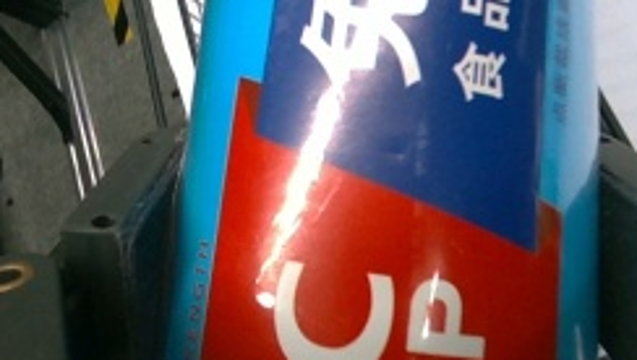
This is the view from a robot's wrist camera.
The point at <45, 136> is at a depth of one hundred thirty-four centimetres.
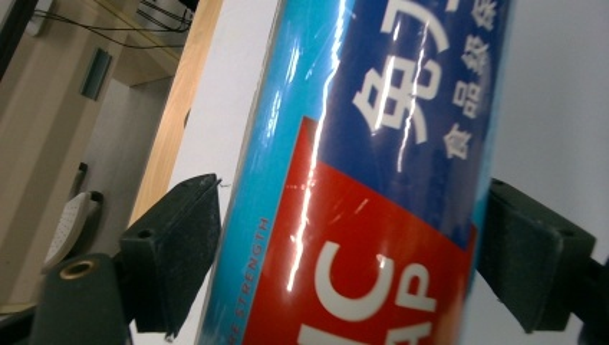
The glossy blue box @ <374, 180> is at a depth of seven centimetres.
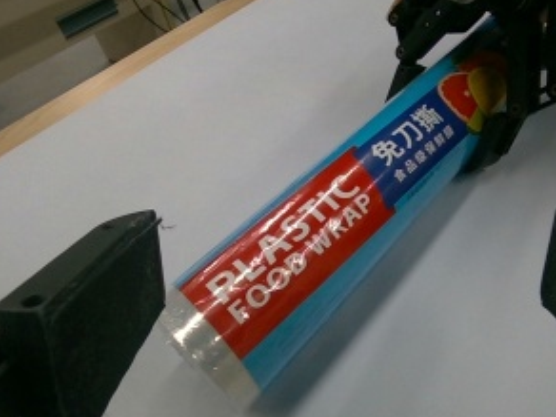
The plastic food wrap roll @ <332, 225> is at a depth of eighteen centimetres.
